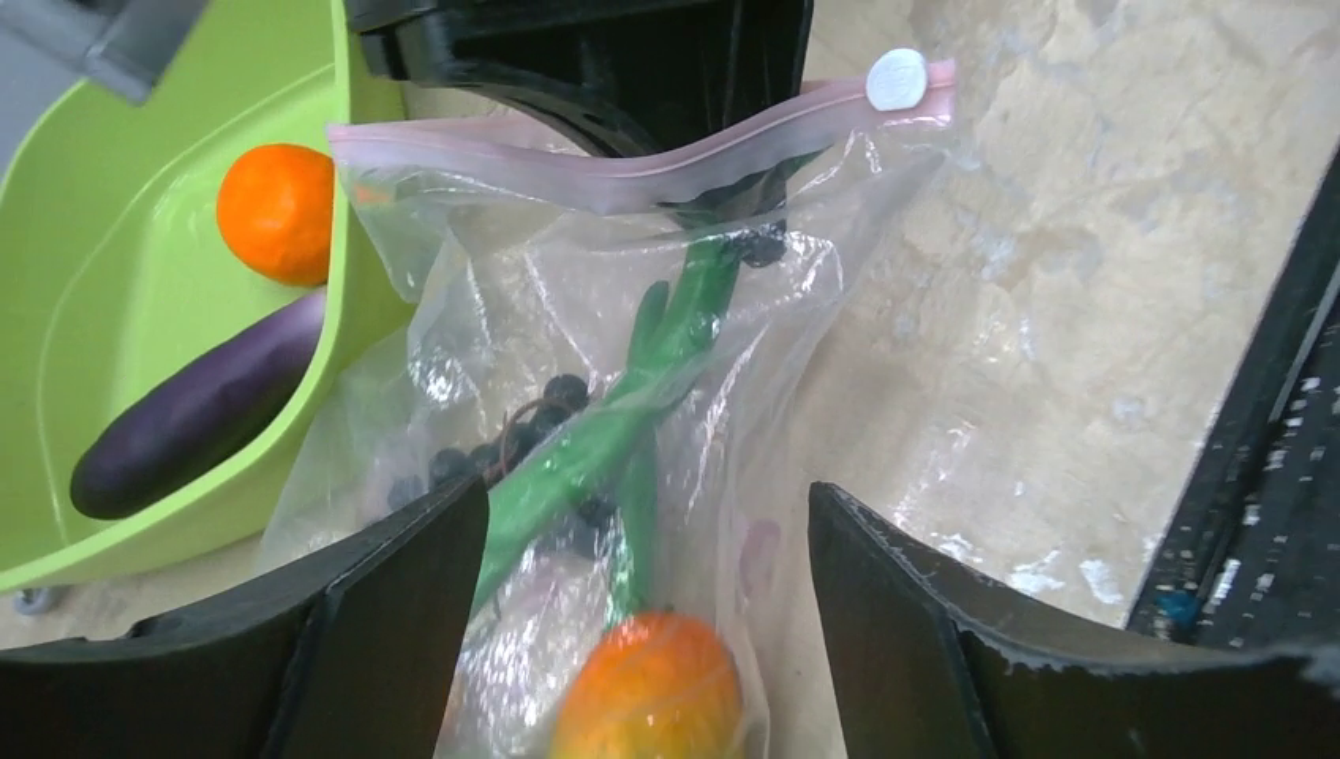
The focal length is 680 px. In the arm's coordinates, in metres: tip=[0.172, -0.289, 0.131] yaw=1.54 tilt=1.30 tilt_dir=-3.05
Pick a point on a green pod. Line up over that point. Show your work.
Green pod: at (631, 396)
Going straight down, the gripper lands at: (783, 580)
Offset right in the image ≈ -0.027 m
Offset up in the image ≈ 0.047 m
Image right, in the arm's axes = (cos(yaw), sin(yaw)) = (cos(1.54), sin(1.54)) = (0.031, 1.000)
Image up, in the arm's axes = (-sin(yaw), cos(yaw)) = (-1.000, 0.031)
Move = offset right × image right + offset up × image up = -0.027 × (0.031, 1.000) + 0.047 × (-1.000, 0.031) = (-0.048, -0.026) m
Goal = tip + move = (0.172, -0.289) + (-0.048, -0.026) = (0.124, -0.315) m
Length of the move = √((-0.048)² + (-0.026)²) = 0.055 m
Already lined up (within 0.02 m)? 0.055 ≥ 0.02, so no
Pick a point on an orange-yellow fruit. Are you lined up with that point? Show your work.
Orange-yellow fruit: at (658, 688)
Going straight down, the gripper lands at: (783, 580)
Offset right in the image ≈ -0.028 m
Offset up in the image ≈ -0.037 m
Image right, in the arm's axes = (cos(yaw), sin(yaw)) = (cos(1.54), sin(1.54)) = (0.031, 1.000)
Image up, in the arm's axes = (-sin(yaw), cos(yaw)) = (-1.000, 0.031)
Move = offset right × image right + offset up × image up = -0.028 × (0.031, 1.000) + (-0.037) × (-1.000, 0.031) = (0.036, -0.029) m
Goal = tip + move = (0.172, -0.289) + (0.036, -0.029) = (0.208, -0.318) m
Length of the move = √(0.036² + (-0.029)²) = 0.046 m
Lined up (within 0.02 m)? 0.046 ≥ 0.02, so no
